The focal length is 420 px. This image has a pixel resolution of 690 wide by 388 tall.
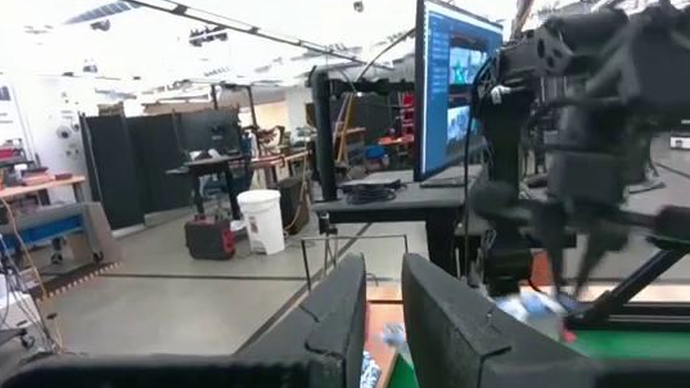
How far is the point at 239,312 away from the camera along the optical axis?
9.818 feet

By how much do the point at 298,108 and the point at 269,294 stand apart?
121.00 inches

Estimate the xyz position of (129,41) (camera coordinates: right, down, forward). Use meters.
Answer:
(-2.811, -1.983, 5.400)

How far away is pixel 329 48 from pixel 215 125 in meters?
1.838

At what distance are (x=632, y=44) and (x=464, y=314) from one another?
0.322 meters

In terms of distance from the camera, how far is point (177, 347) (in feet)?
8.523

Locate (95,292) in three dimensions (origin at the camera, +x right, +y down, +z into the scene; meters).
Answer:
(-2.249, 0.887, 3.719)

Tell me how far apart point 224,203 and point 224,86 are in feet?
5.220

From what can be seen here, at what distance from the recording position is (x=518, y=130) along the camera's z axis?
63.4cm

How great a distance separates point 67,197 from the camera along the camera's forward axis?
4.703 metres

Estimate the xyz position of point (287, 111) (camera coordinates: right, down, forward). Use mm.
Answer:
(-780, -1119, 5639)

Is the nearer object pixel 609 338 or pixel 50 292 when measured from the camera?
pixel 609 338

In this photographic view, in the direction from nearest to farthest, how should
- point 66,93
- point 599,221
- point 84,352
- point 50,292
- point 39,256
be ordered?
point 599,221
point 84,352
point 50,292
point 39,256
point 66,93

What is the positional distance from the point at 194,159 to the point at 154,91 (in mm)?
1615

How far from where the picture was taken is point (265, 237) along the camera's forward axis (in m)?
4.171

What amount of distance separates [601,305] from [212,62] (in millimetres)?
5608

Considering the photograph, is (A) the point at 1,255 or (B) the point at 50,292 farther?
(B) the point at 50,292

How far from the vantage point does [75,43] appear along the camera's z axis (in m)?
5.248

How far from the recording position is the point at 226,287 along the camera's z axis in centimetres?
348.4

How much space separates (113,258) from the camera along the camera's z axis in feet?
15.089

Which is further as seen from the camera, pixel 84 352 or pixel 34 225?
pixel 34 225

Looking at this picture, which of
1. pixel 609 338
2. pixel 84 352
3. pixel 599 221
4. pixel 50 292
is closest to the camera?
pixel 599 221

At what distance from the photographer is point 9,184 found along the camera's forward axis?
3.921 m
